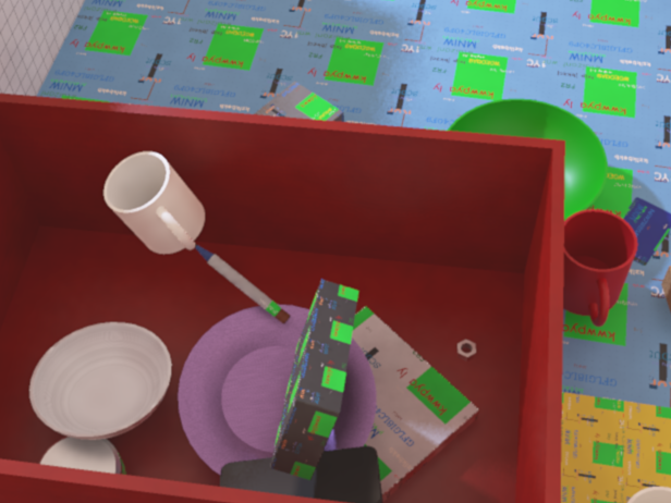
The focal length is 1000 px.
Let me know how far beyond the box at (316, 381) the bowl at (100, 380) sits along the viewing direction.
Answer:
roughly 7.8 in
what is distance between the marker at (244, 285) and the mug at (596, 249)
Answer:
roughly 15.9 in
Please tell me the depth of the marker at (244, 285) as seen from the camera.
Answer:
roughly 40.8 in
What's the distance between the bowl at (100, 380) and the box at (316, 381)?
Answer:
roughly 12.1 in
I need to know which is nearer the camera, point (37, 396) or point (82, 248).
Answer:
point (37, 396)
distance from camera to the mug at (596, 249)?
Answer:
roughly 44.6 in
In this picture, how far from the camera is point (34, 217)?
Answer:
roughly 46.4 in
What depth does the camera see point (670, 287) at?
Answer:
roughly 43.3 in
